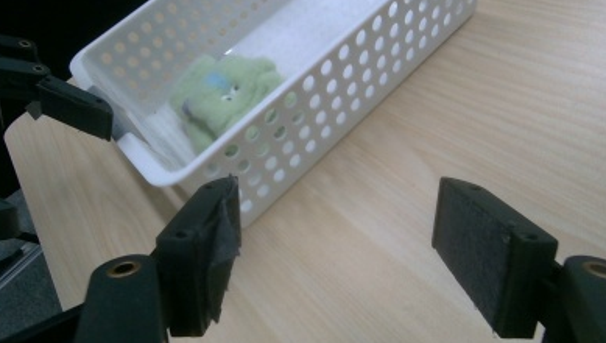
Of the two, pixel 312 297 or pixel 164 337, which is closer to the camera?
pixel 164 337

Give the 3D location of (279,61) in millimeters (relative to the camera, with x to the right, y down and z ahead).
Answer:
(-23, -109, 337)

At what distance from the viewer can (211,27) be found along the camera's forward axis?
351 mm

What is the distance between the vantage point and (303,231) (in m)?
0.23

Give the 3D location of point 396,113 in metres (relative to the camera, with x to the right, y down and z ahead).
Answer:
(0.071, -0.044, 0.258)

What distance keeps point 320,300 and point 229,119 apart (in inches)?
5.33

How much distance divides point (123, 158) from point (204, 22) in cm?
15.8

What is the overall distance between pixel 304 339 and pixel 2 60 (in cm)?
22.5

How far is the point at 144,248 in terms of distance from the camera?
0.26 m

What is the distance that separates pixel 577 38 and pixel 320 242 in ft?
0.78

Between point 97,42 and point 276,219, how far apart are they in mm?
218

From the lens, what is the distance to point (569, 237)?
0.18 metres

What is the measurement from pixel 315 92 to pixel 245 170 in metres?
0.06

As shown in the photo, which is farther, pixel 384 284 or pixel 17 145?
pixel 17 145

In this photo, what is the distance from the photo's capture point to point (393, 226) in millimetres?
211

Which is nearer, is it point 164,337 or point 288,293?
point 164,337

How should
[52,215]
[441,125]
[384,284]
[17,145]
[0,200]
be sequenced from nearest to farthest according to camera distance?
[0,200]
[384,284]
[441,125]
[52,215]
[17,145]

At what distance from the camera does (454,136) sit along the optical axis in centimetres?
23.2

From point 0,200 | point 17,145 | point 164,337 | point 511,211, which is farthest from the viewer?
point 17,145

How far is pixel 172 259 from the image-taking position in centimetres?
6.6

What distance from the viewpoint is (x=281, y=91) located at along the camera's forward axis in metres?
0.18

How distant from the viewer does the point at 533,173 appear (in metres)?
0.20

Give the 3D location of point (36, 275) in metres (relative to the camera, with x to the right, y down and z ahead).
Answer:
(-0.932, 0.363, 1.180)
